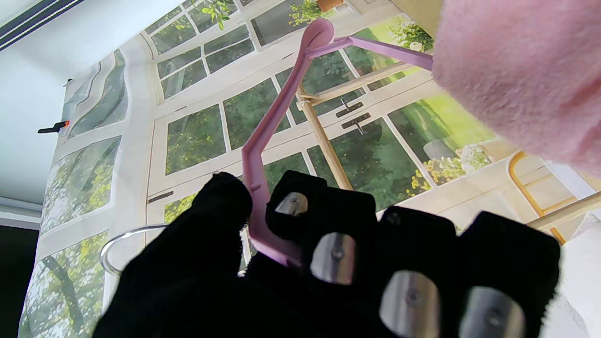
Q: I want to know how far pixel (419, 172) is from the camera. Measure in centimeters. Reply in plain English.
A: Maybe 55.3 cm.
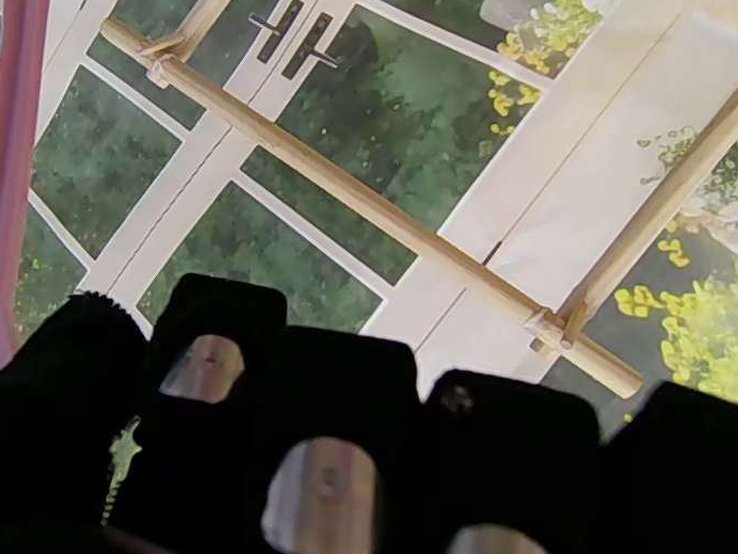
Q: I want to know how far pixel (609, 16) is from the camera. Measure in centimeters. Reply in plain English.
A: Maybe 53.0 cm.
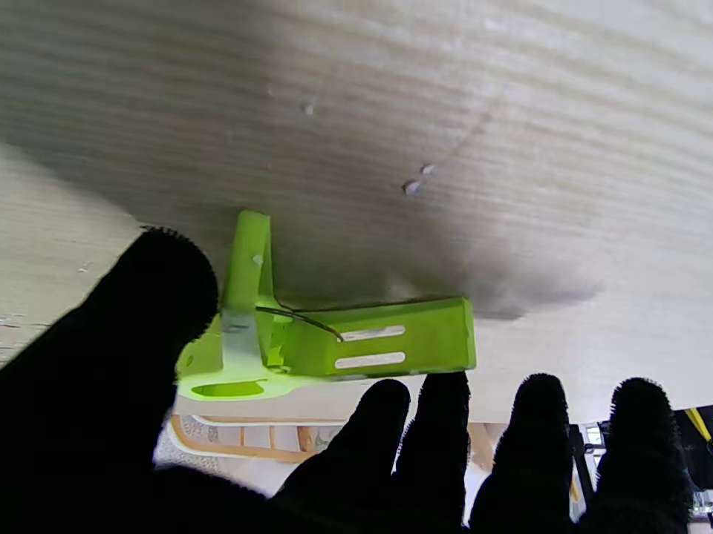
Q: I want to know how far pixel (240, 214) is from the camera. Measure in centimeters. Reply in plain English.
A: Maybe 10.4 cm.
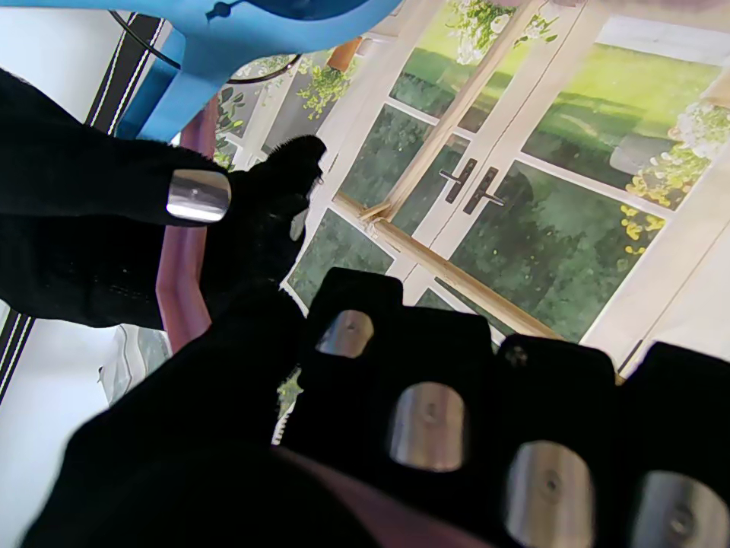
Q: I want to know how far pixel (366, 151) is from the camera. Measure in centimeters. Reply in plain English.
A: Maybe 77.3 cm.
